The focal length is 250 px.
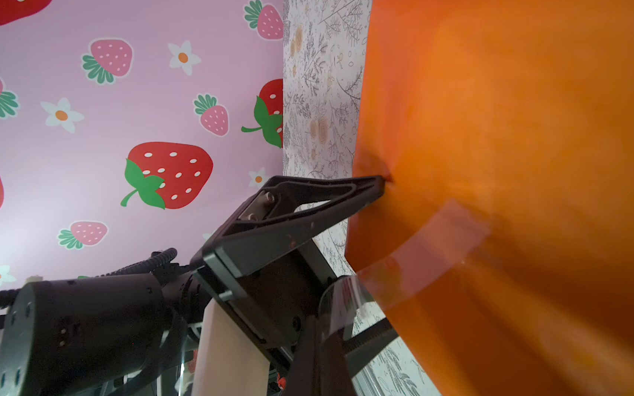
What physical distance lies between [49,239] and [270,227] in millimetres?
746

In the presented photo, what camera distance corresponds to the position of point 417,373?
9.06 inches

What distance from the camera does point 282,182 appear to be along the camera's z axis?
6.04 inches

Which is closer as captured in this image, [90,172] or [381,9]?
[381,9]

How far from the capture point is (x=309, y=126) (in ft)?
1.403

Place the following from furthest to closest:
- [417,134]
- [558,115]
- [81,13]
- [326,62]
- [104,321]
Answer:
[81,13] > [326,62] > [104,321] > [417,134] > [558,115]

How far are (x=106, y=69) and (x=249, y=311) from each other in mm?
606

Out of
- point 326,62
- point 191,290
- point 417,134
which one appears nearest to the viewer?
point 417,134

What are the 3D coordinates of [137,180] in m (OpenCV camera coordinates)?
(-0.423, -0.040, 0.594)

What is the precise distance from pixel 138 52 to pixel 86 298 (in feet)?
1.782

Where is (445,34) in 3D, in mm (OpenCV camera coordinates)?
(35, -42, 67)

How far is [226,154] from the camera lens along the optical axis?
0.644m

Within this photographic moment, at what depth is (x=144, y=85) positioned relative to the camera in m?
0.527

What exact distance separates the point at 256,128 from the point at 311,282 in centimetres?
53.9

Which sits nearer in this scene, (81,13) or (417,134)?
(417,134)

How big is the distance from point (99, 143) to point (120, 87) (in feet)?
0.405

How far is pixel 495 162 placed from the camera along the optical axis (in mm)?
61

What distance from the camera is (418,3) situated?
0.254ft

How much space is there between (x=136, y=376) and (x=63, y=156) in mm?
589

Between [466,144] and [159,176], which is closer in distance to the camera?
[466,144]

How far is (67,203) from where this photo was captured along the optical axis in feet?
1.843

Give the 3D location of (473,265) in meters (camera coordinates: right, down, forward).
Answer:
(0.048, 0.019, 0.077)

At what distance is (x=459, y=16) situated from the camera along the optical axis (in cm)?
6.1
